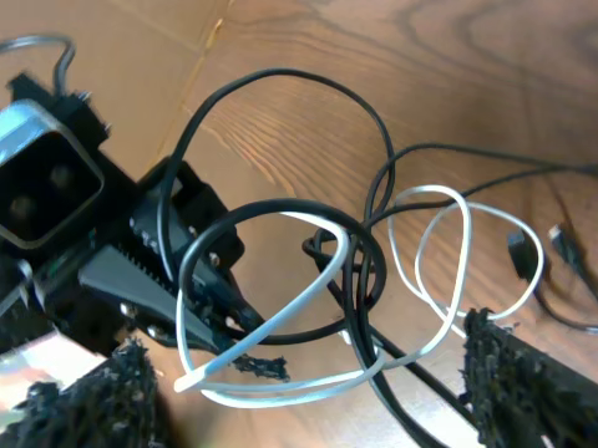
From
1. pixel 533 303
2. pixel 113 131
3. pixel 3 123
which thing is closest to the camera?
pixel 3 123

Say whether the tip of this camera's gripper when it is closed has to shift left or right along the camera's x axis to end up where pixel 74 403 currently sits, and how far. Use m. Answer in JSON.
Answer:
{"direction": "left", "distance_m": 0.037}

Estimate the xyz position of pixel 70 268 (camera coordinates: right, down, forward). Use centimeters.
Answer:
(-10.2, 2.0, 17.8)

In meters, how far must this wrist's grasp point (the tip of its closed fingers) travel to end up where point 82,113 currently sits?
0.129

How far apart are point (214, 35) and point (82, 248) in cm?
80.6

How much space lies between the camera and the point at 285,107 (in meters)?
0.594

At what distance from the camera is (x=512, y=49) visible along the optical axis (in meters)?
0.361

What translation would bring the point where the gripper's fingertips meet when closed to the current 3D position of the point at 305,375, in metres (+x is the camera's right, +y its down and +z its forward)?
(0.009, 0.127, 0.336)

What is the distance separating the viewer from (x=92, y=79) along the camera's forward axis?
0.804 meters

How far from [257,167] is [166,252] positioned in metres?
0.445

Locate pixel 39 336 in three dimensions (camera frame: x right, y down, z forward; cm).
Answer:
(-17.3, 7.5, 26.4)

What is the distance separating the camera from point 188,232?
0.601 feet

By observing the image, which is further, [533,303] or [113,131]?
[113,131]

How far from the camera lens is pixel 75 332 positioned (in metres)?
0.189

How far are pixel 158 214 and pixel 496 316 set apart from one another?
0.858 ft

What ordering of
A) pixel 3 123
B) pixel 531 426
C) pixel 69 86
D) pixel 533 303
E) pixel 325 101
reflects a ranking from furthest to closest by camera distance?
pixel 69 86 > pixel 325 101 > pixel 533 303 > pixel 3 123 > pixel 531 426

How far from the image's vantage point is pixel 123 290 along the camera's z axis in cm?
16.7

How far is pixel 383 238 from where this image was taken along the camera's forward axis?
40.8 centimetres

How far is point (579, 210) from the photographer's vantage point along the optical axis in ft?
0.952

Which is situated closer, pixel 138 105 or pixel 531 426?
pixel 531 426

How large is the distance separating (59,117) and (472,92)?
350 millimetres

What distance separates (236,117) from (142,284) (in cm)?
57.1

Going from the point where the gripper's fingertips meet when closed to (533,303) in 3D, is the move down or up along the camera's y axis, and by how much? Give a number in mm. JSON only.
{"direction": "down", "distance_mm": 23}

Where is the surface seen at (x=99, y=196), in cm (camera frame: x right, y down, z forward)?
(-9.0, -1.3, 18.0)

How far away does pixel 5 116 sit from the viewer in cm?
14.6

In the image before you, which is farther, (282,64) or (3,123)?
(282,64)

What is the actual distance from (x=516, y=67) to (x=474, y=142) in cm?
7.3
